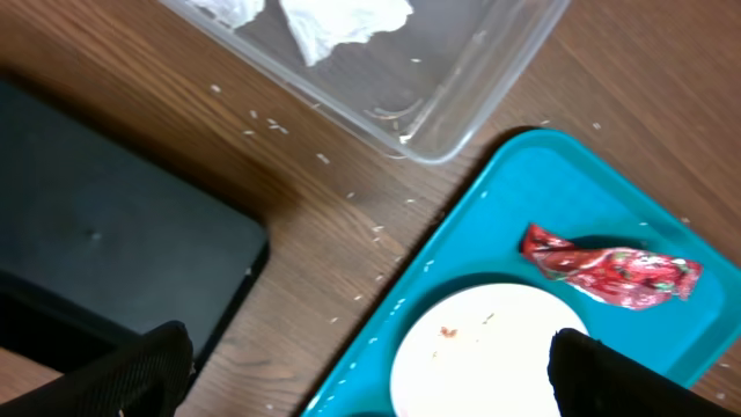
Input: What's the sideways correction so the jaws line up with the red foil wrapper seen at (631, 278)? Answer in inches.
Output: 8.6 inches to the right
Input: How far ahead of the fingertips is the red foil wrapper seen at (631, 278), measured along the gripper's pointing direction? Answer in inches.
Output: 7.3 inches
